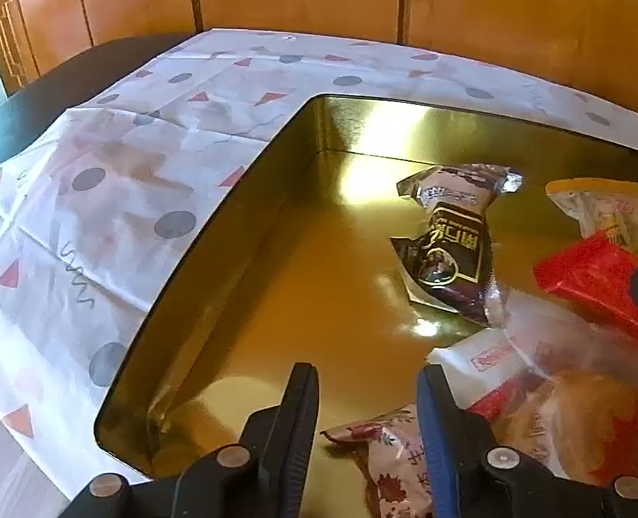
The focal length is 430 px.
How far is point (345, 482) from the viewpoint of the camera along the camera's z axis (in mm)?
169

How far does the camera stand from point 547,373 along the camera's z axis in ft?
0.508

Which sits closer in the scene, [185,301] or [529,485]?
[529,485]

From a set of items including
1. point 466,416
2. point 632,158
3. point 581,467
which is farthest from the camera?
point 632,158

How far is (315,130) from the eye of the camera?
318 mm

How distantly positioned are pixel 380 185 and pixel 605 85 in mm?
382

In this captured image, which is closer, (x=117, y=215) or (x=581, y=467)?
(x=581, y=467)

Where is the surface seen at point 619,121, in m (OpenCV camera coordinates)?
(0.331, -0.157, 0.372)

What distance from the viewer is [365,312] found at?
9.12 inches

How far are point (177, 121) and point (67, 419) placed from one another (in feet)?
0.993

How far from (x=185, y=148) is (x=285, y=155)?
129mm

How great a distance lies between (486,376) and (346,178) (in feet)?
0.603

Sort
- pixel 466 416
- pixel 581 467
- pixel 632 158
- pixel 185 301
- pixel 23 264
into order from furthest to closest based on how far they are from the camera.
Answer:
pixel 23 264, pixel 632 158, pixel 185 301, pixel 581 467, pixel 466 416

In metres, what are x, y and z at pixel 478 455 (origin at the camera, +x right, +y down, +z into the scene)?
(0.031, 0.040, 0.075)

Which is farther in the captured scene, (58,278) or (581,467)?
(58,278)

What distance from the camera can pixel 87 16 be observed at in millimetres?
779

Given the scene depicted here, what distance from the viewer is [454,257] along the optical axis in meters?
0.210

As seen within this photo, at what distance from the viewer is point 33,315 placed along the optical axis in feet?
0.789

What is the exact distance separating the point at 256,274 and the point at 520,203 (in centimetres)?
19.2

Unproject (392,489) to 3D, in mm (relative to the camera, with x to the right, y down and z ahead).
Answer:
(26, 87, 143)

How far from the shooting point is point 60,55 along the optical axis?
3.027 feet

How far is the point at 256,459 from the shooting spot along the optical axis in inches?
3.03

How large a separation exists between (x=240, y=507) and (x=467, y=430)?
0.051 metres
